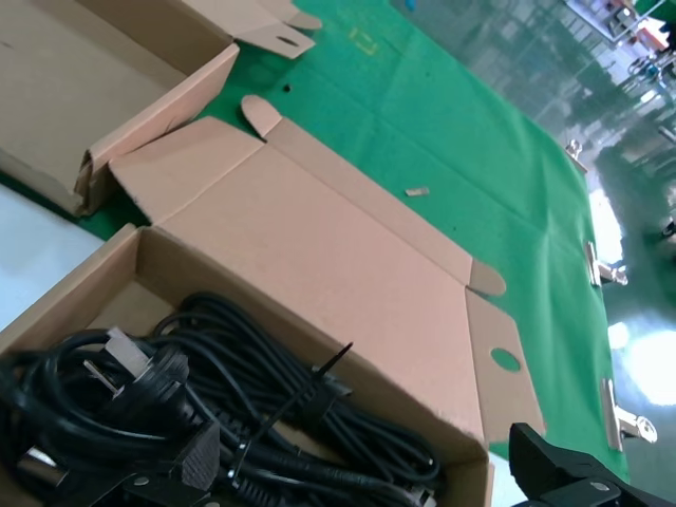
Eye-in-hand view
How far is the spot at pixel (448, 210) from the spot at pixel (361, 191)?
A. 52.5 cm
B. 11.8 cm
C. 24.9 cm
B.
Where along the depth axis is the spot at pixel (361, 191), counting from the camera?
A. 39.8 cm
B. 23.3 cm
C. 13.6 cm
A.
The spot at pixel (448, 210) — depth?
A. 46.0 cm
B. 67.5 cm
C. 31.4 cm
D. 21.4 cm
A.
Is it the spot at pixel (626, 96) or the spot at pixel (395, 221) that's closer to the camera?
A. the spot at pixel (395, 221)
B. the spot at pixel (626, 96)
A.
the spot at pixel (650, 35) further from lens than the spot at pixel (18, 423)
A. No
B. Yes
B.
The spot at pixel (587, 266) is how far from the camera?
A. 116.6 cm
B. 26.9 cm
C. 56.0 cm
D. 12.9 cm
C.
